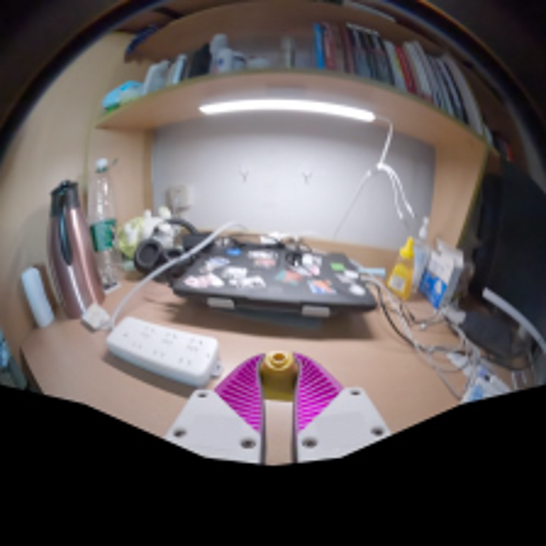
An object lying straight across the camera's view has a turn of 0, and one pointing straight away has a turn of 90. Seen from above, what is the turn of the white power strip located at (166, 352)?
~7 degrees
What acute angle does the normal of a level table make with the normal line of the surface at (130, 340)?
~1 degree
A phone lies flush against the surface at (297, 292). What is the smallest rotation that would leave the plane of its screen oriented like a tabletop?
~1 degree
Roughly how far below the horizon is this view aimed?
~26 degrees
